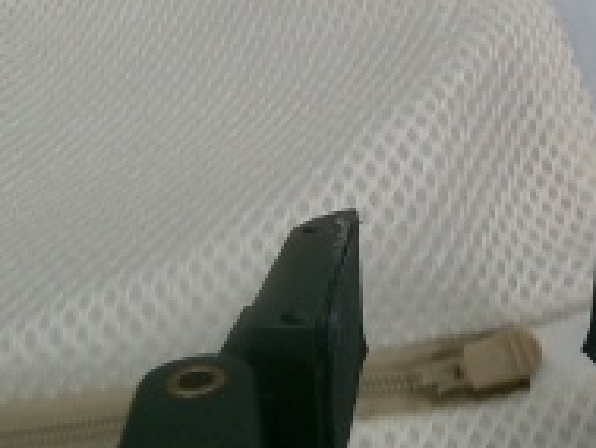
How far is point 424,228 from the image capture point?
15.4 centimetres

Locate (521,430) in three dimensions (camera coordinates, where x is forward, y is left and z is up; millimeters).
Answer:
(115, -39, -37)

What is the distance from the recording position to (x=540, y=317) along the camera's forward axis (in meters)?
0.135

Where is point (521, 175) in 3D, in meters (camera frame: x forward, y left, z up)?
(0.159, -0.054, 0.012)

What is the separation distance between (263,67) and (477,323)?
10.9cm

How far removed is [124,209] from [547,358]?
0.119 metres

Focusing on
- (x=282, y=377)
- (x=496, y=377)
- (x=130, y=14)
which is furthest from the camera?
(x=130, y=14)

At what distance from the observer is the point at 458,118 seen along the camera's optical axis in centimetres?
16.8

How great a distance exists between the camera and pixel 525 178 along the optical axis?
15.8 cm

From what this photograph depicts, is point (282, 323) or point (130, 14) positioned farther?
point (130, 14)

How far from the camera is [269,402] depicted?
0.247 ft

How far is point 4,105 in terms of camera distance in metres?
0.232

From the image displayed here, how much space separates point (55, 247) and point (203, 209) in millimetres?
40

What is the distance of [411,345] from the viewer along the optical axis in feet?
0.462

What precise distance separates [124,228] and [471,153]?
92 millimetres

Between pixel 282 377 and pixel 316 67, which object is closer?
pixel 282 377

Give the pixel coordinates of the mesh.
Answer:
[165,58]

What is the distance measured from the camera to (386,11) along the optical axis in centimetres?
20.6
